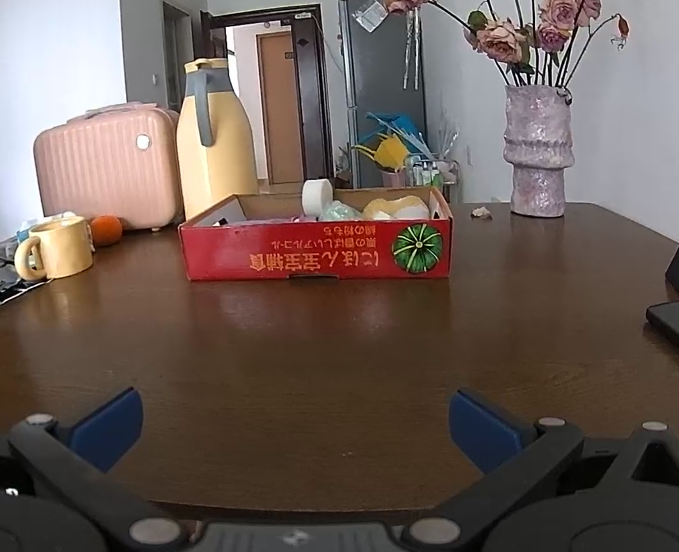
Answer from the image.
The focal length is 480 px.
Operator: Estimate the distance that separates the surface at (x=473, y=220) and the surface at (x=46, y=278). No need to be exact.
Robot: Approximately 708 mm.
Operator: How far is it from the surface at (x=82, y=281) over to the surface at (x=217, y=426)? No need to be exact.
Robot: Approximately 430 mm.
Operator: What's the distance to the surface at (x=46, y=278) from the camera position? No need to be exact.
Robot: Approximately 626 mm.
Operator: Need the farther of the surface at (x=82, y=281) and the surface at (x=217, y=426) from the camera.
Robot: The surface at (x=82, y=281).
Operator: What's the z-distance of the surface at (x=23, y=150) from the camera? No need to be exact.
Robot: Approximately 2795 mm.
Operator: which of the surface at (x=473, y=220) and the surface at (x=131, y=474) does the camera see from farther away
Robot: The surface at (x=473, y=220).
